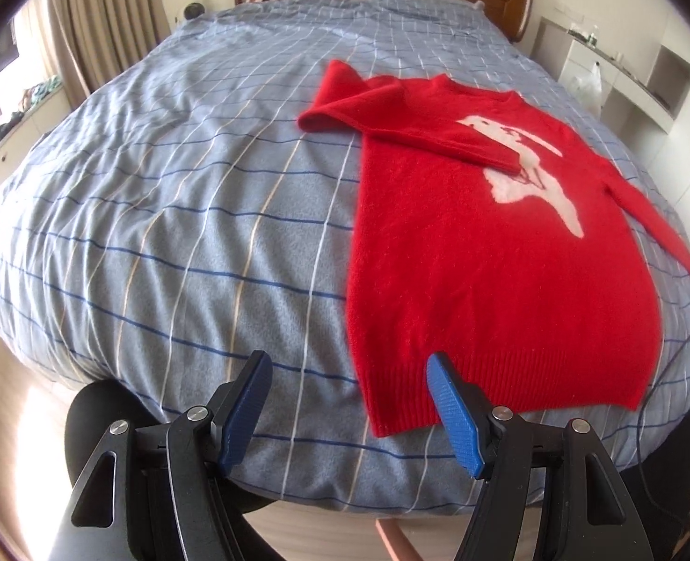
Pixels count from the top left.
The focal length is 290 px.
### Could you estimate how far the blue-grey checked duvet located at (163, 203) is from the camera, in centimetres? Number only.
21.2

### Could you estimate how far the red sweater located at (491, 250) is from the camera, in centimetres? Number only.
18.7

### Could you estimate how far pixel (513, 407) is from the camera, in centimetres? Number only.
16.2

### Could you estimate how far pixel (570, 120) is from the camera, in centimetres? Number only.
37.4

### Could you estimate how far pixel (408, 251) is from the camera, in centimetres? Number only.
18.5

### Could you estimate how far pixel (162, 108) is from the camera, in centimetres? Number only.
31.7

